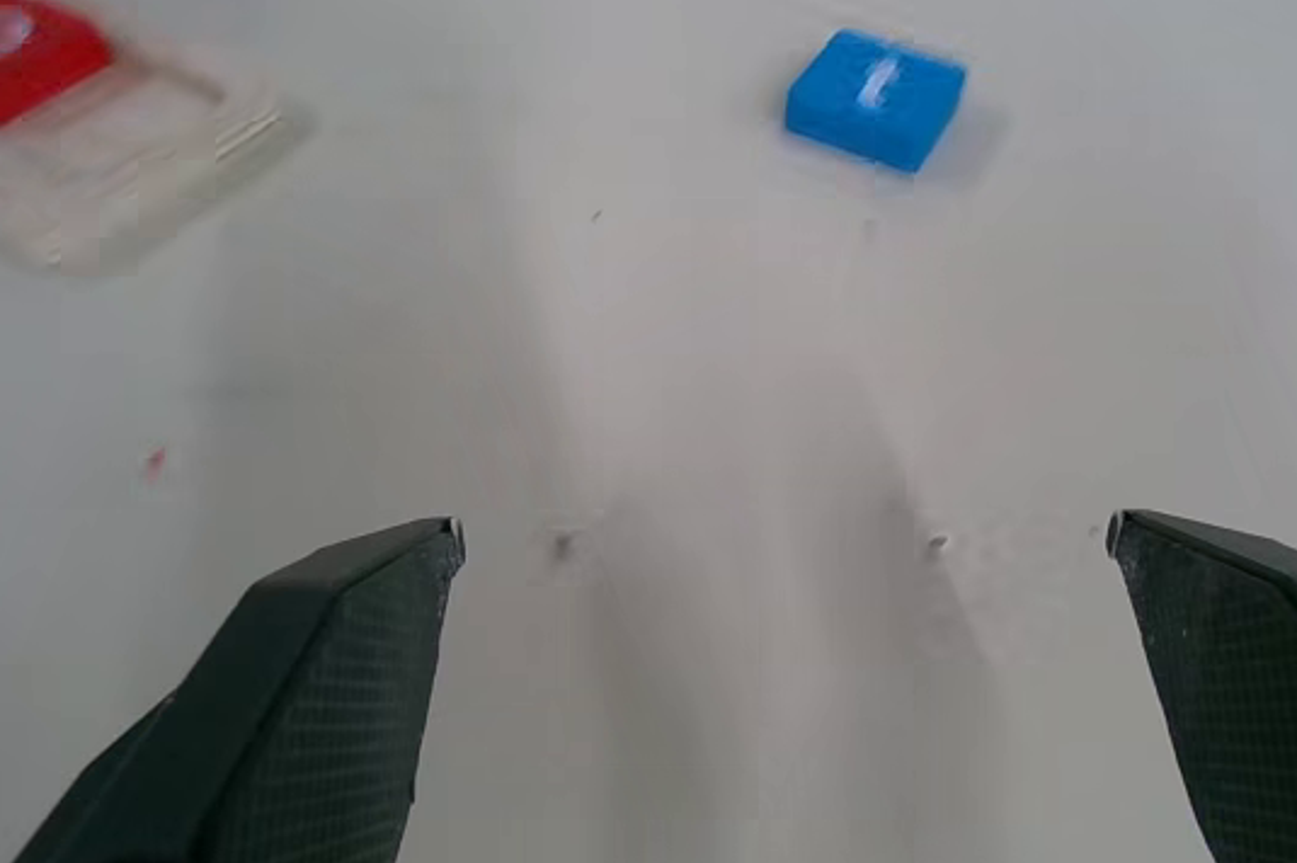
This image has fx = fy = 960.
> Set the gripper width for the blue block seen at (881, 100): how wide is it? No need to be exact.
3 cm
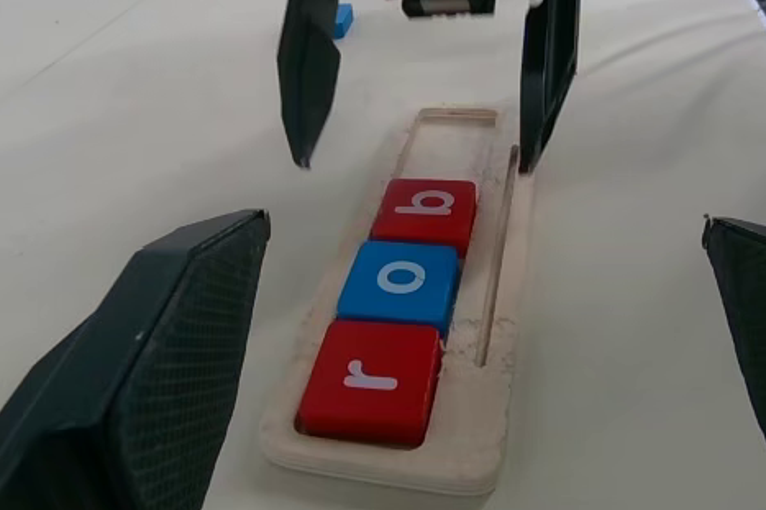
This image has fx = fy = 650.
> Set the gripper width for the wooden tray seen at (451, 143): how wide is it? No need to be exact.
6 cm
